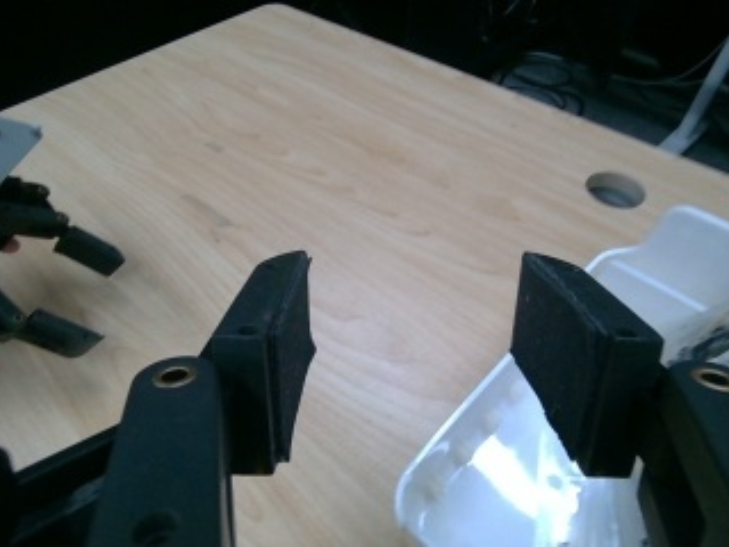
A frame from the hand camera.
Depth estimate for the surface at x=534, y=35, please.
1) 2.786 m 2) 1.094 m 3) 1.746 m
3
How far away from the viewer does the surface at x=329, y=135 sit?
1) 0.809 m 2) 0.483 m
2
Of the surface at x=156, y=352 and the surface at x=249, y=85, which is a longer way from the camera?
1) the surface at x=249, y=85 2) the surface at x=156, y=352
1
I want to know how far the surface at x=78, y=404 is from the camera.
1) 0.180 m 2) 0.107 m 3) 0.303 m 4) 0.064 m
3
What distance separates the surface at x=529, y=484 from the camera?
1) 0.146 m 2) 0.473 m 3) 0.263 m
3
